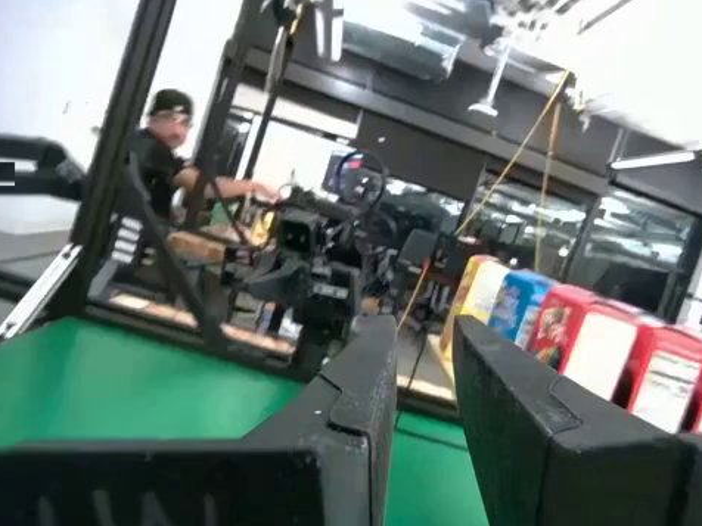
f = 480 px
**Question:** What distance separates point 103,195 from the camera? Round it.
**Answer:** 73 centimeters

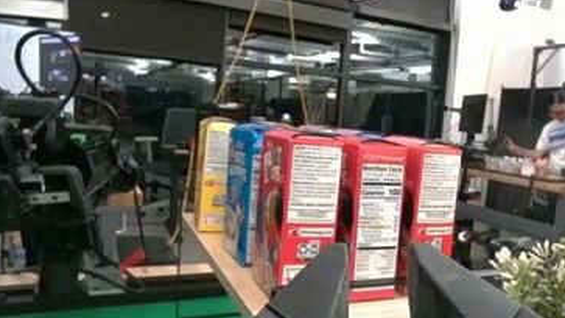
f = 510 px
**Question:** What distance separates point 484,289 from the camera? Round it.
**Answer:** 8 centimeters

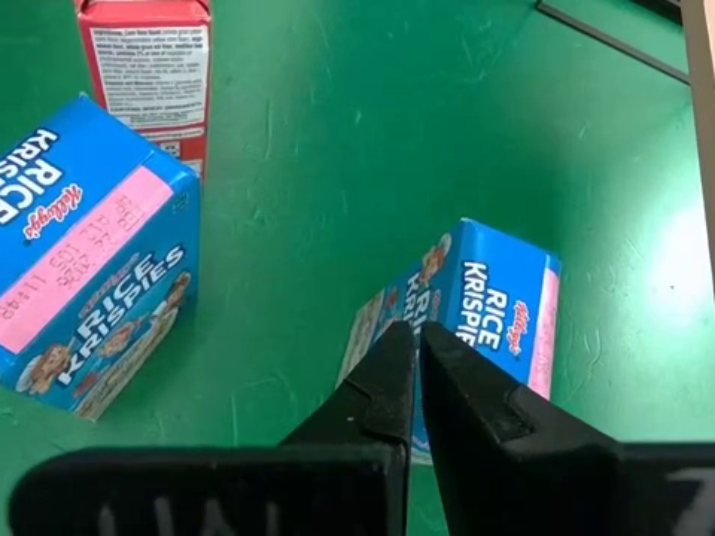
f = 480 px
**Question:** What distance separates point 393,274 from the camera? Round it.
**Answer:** 28 centimeters

